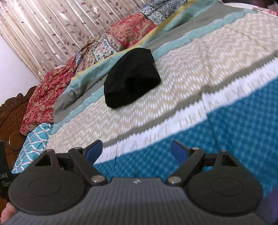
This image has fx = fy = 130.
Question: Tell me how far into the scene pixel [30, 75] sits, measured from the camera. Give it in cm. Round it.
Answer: About 117 cm

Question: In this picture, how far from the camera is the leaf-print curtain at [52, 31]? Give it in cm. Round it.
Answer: About 99 cm

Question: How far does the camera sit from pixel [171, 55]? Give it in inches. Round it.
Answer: About 16 in

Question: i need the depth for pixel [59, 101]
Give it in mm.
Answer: About 851 mm

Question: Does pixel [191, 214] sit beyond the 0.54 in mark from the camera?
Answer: Yes

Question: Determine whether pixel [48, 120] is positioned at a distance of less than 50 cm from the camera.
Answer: No

